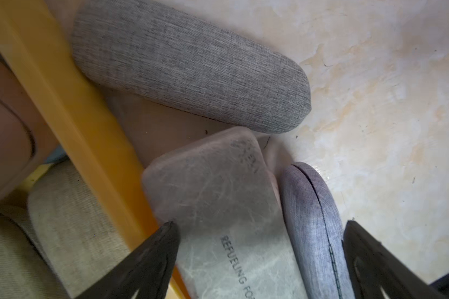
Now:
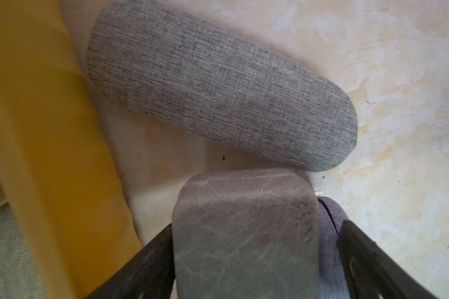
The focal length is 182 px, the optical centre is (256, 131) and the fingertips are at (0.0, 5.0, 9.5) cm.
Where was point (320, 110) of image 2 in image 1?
[275, 79]
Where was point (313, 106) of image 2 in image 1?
[269, 75]
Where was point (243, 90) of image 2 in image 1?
[209, 64]
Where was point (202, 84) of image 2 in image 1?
[174, 60]
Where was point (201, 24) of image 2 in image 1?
[170, 11]
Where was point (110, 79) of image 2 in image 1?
[93, 60]
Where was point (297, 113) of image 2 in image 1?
[256, 81]
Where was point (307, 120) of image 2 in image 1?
[265, 87]
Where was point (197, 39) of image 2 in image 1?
[167, 23]
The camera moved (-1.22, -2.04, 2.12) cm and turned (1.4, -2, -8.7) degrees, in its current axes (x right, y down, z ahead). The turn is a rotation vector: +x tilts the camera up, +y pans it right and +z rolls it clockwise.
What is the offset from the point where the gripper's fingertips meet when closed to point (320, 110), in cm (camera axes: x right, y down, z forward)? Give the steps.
In image 1: (275, 79)
Lens distortion: small, but non-square pixels can throw off triangulation
Depth: about 10.3 cm
Right of the camera = (x - centre x) * depth / focal length = (320 - 256) * 10.3 / 182 = 3.6 cm
Down from the camera = (y - centre y) * depth / focal length = (110 - 131) * 10.3 / 182 = -1.2 cm
Offset = (right, down, depth) - fingertips = (3.6, -1.2, 10.3) - (0.0, 5.0, 9.5) = (3.6, -6.2, 0.8) cm
Between the fingers? no
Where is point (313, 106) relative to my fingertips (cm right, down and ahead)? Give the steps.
In image 1: (269, 75)
Lens distortion: small
Without the rotation = (269, 75) rotated by (-1.4, 2, 8.7) degrees = (283, 83)
Shift in x = 283 - 313 = -30 px
Pixels from centre = 283 - 256 = 27 px
Depth = (focal length * move right - pixels from centre * move ahead) / shift = (182 * (-1.22) - 27 * 2.12) / (-30) = (-222.04 - 57.24) / (-30) = -279.28 / (-30) = 9.3 cm
Right of the camera = (x - centre x) * depth / focal length = (313 - 256) * 9.3 / 182 = 2.9 cm
Down from the camera = (y - centre y) * depth / focal length = (106 - 131) * 9.3 / 182 = -1.3 cm
Offset = (right, down, depth) - fingertips = (2.9, -1.3, 9.3) - (0.0, 5.0, 9.5) = (2.9, -6.3, -0.2) cm
Between the fingers? no
